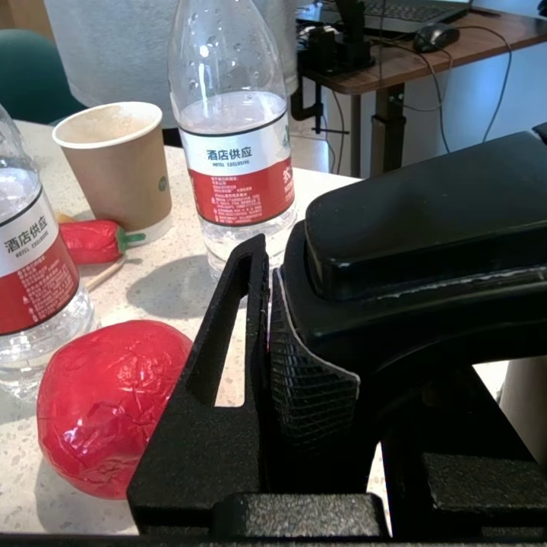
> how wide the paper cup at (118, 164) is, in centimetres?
Close to 6.6 cm.
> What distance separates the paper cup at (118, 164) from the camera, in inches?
13.7 in, roughly.
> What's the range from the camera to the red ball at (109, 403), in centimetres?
Maybe 19.9 cm.
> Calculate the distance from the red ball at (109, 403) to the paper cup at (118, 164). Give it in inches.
Around 8.0 in, point to point.
